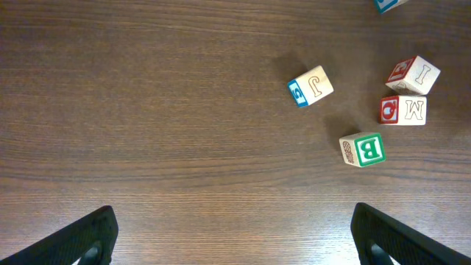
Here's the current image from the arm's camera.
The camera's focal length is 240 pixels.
After mirroring the image top-to-bottom, is the pale-wood lettered cube seen at (310, 87) on the right or left side?
right
If this picture were rotated 90 degrees counterclockwise, which of the green-faced cube seen at (363, 154) or the pale-wood lettered cube seen at (310, 87) would be further left?
the pale-wood lettered cube
Hit the green-faced cube seen at (363, 154) from its left side, as seen in the image: would it move toward the picture's middle?
no
